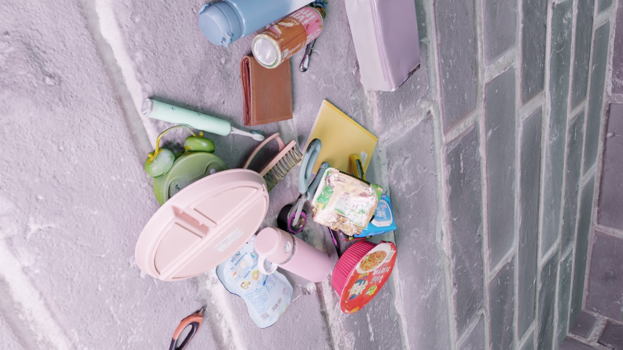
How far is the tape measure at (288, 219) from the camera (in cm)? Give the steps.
Edges: (278, 213), (305, 226)
Real size across the view ≈ 5.8 cm
Size in pixels = √((305 − 278)² + (226 − 213)²) = 30 px
Focal length ≈ 450 px
Depth = focal length × real size ÷ size in pixels = 450 × 5.8 ÷ 30 = 87.0 cm
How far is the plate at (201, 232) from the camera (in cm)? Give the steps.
Edges: (138, 267), (265, 183)
Real size across the view ≈ 23.6 cm
Size in pixels = √((265 − 138)² + (267 − 183)²) = 152 px
Depth = focal length × real size ÷ size in pixels = 450 × 23.6 ÷ 152 = 69.9 cm
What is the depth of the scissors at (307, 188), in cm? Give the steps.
Edges: (321, 142), (290, 228)
Real size across the view ≈ 17.1 cm
Size in pixels = √((321 − 290)² + (228 − 142)²) = 91 px
Depth = focal length × real size ÷ size in pixels = 450 × 17.1 ÷ 91 = 84.6 cm
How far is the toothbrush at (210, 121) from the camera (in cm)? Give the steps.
Edges: (141, 105), (264, 136)
Real size across the view ≈ 20.3 cm
Size in pixels = √((264 − 141)² + (136 − 105)²) = 127 px
Depth = focal length × real size ÷ size in pixels = 450 × 20.3 ÷ 127 = 71.9 cm
